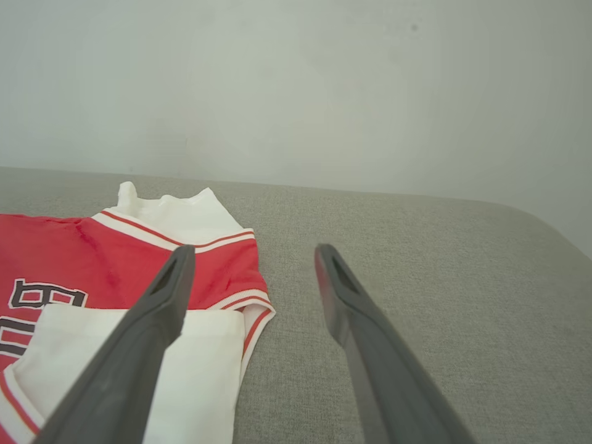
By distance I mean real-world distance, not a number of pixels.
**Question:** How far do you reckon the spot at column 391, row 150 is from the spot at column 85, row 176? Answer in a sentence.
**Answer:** The spot at column 391, row 150 and the spot at column 85, row 176 sit about 49.6 cm from each other.

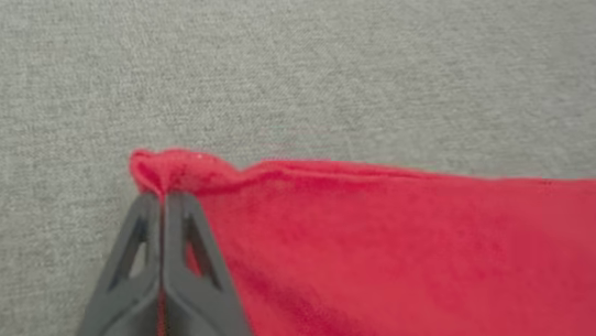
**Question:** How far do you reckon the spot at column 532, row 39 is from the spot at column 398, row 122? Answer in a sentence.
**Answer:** The spot at column 532, row 39 and the spot at column 398, row 122 sit about 7.6 cm from each other.

